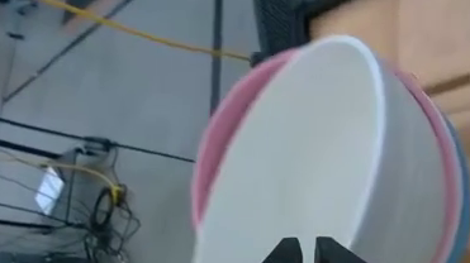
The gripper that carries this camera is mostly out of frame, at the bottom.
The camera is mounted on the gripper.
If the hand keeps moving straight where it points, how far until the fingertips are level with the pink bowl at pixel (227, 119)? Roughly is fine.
Estimated 15 cm.
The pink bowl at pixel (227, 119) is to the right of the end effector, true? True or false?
false
